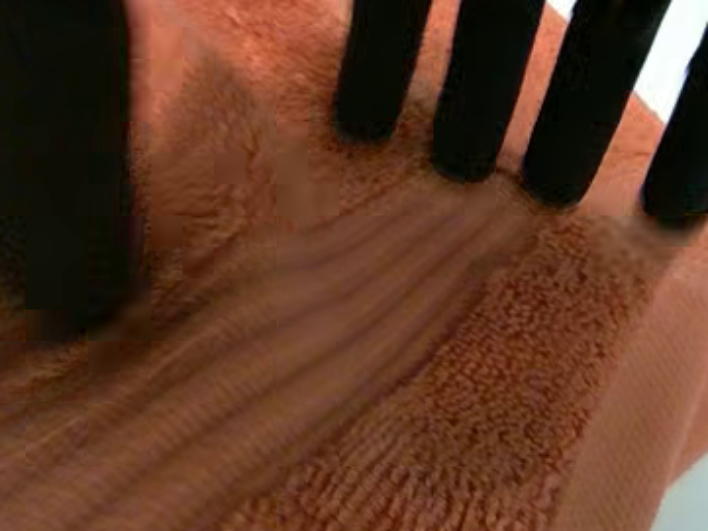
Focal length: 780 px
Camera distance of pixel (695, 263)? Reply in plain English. Looks like 17.1 centimeters.
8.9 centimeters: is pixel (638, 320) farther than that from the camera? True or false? true
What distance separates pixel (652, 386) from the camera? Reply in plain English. I'd say 14.5 centimeters.
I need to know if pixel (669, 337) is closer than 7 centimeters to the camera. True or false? false
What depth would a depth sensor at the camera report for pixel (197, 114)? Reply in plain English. 17.5 centimeters or so.
